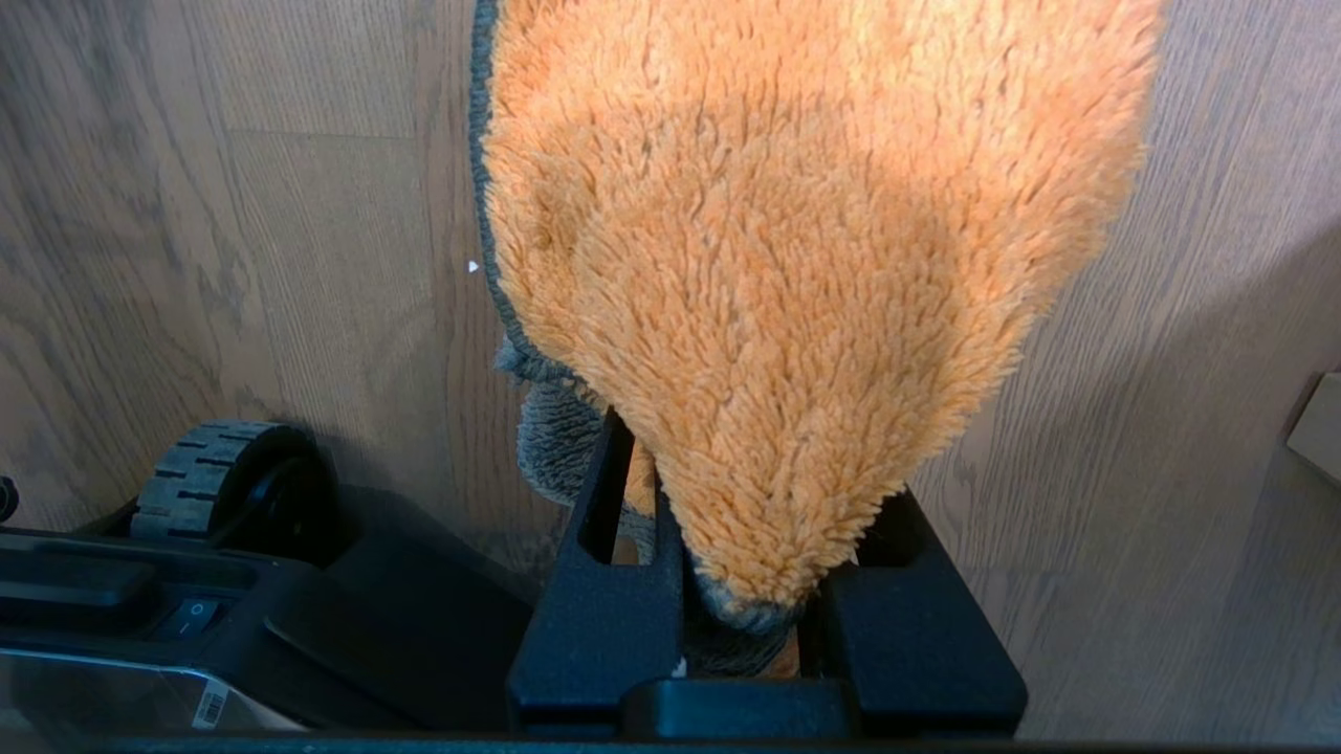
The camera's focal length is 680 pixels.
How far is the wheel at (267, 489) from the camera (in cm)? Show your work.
Real size ≈ 13.2 cm
Edges: (154, 473), (335, 499)
Size in pixels = √((335 − 154)² + (499 − 473)²) = 183 px
Distance = focal length × real size ÷ size in pixels = 680 × 13.2 ÷ 183 = 49.0 cm
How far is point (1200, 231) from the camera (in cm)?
39.3
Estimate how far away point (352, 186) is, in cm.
43.9
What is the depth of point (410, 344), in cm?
48.4
